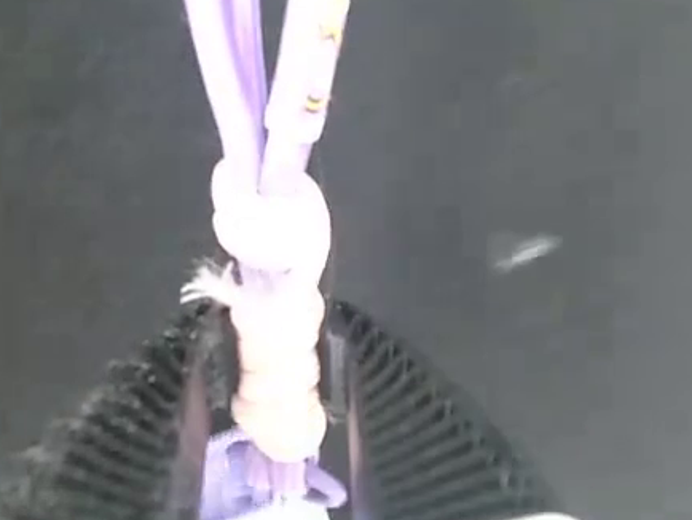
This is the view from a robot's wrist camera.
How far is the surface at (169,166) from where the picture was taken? It's roughly 20.9 cm from the lens.
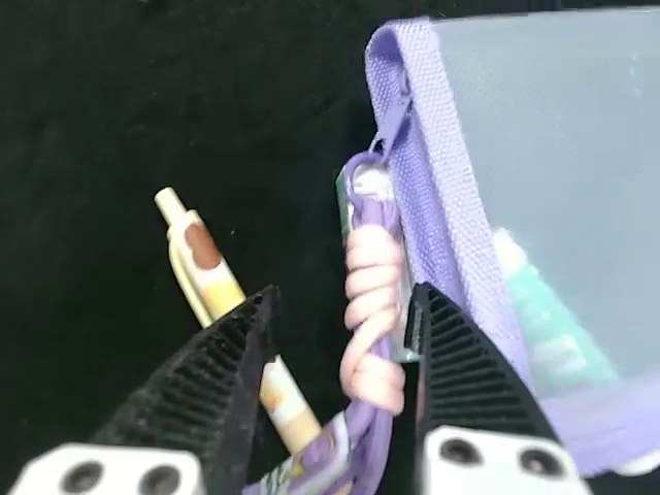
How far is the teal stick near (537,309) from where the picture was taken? It's roughly 15.6 cm from the lens.
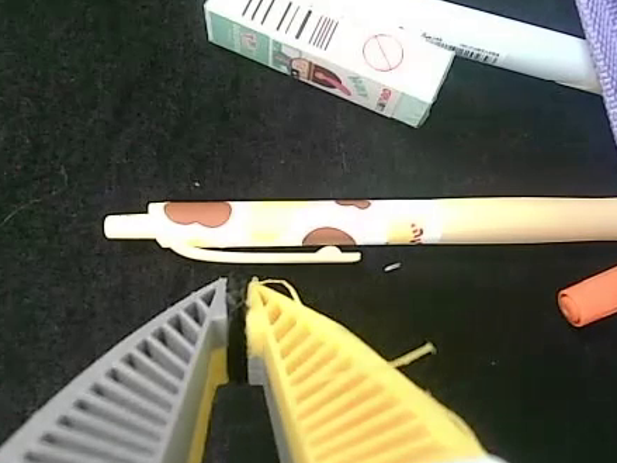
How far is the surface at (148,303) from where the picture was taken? It's roughly 15.7 cm from the lens.
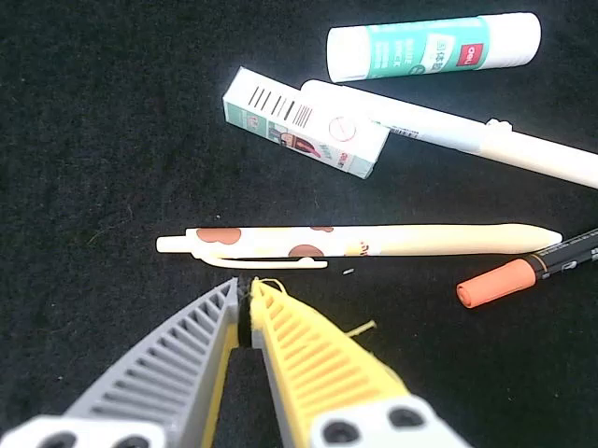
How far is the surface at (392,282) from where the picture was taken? It's roughly 15.9 cm from the lens.
